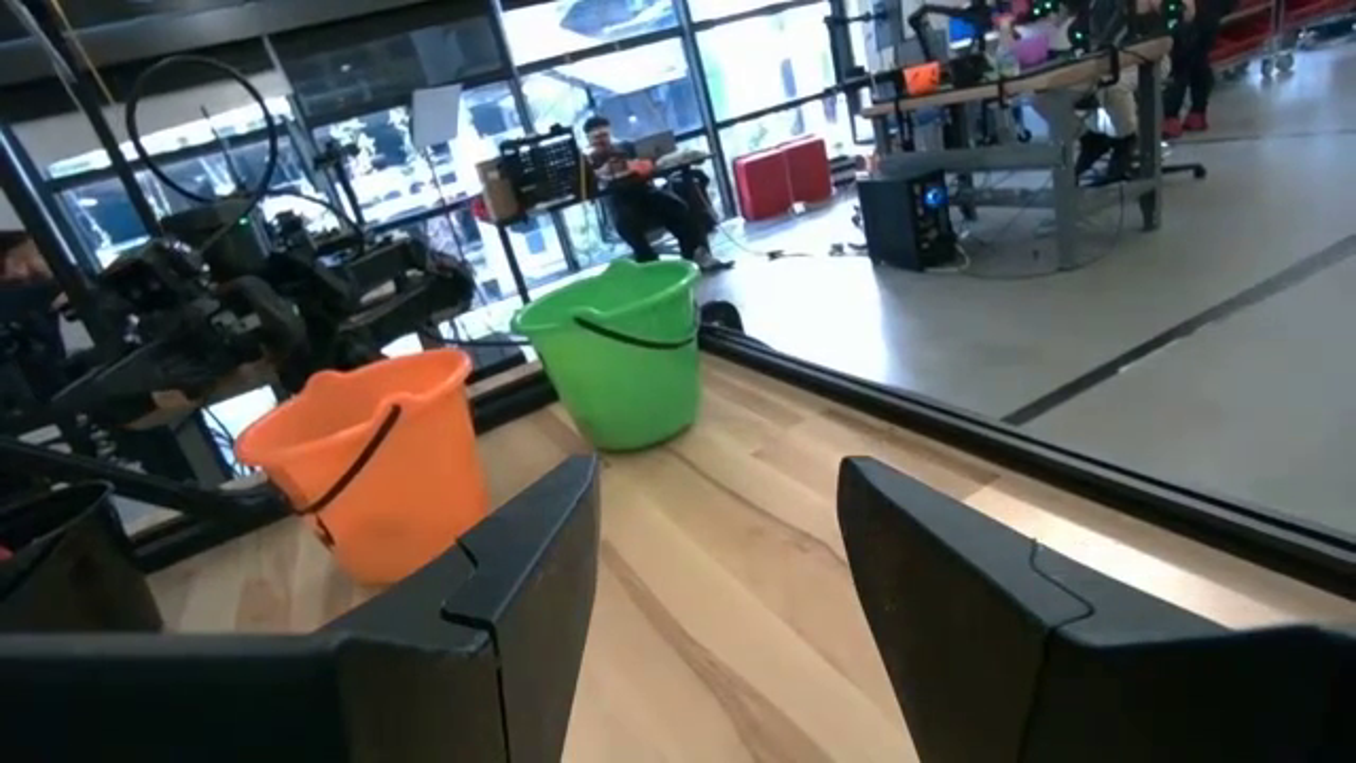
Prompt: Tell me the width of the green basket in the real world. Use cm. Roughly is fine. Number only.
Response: 13

